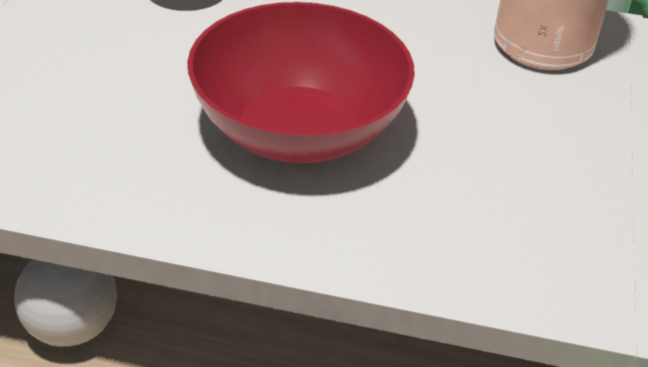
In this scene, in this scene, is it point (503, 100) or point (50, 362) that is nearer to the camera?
point (50, 362)

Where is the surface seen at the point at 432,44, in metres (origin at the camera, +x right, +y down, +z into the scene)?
(0.069, -0.089, 0.624)

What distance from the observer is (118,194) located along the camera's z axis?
507mm

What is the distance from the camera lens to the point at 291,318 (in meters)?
0.581

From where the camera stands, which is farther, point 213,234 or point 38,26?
point 38,26

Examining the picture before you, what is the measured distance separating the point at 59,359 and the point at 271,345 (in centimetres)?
12.0

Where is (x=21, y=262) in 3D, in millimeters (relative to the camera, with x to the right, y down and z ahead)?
(-187, 49, 603)

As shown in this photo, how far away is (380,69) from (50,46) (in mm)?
207

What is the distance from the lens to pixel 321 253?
483 mm

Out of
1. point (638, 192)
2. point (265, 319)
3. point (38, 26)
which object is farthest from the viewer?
point (38, 26)

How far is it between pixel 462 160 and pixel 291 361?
5.90 inches

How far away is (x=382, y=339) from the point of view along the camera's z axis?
57.3cm

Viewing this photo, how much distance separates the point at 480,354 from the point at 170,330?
0.595 ft

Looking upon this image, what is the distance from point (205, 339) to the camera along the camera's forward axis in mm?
566

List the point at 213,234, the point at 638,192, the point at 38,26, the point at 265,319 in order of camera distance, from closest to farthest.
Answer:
the point at 213,234 < the point at 638,192 < the point at 265,319 < the point at 38,26

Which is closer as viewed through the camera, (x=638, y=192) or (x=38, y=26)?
(x=638, y=192)

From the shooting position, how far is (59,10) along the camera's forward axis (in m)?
0.632

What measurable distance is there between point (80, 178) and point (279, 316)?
14.7 cm

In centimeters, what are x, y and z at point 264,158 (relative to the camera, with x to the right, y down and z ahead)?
(-3.2, -1.4, 53.4)

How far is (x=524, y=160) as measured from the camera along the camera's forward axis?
0.544m

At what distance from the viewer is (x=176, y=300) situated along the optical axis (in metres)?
0.587

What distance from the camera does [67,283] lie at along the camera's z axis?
1.717 ft

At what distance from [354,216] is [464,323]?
0.276 ft
